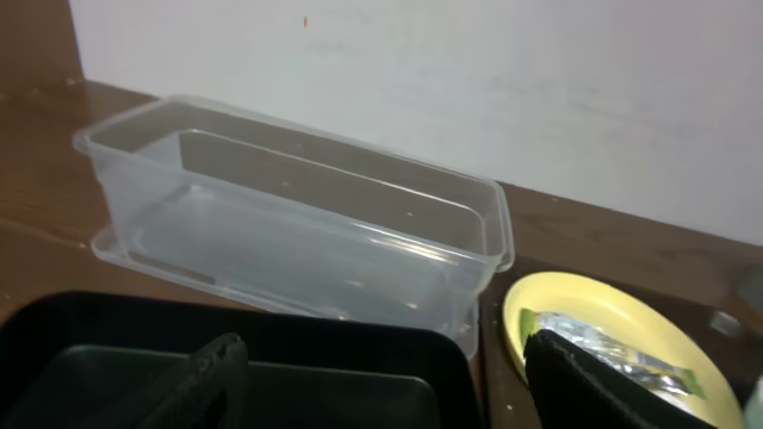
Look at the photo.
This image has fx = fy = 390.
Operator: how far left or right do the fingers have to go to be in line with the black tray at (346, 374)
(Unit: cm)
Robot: left 3 cm
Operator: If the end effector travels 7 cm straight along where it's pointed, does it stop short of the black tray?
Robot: yes
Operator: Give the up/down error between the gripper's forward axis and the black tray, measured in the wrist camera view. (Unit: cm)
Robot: down 15 cm
